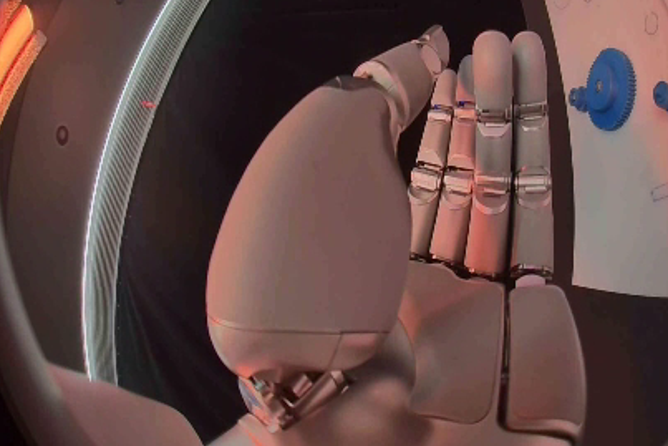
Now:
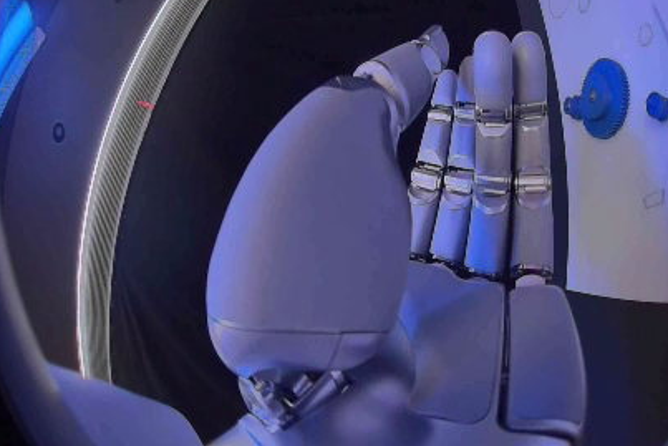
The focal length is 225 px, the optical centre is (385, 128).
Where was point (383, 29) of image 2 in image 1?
[386, 24]
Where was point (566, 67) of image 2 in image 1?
[570, 58]
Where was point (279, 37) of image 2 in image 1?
[281, 34]
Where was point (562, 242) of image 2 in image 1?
[568, 237]
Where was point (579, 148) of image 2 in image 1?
[585, 140]
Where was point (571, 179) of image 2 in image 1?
[576, 173]
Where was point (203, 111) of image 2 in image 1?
[206, 111]
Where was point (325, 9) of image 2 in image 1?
[327, 5]
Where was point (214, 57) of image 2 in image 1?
[217, 56]
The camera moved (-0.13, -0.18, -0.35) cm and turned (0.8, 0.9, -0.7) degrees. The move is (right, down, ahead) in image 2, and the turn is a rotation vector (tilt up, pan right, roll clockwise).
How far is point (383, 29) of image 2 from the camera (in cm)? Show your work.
In image 1: (386, 24)
Lens distortion: too large to triangulate
Depth ~ 79.7 cm
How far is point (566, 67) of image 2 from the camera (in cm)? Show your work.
In image 1: (570, 58)
Lens distortion: too large to triangulate
Depth ~ 22.8 cm
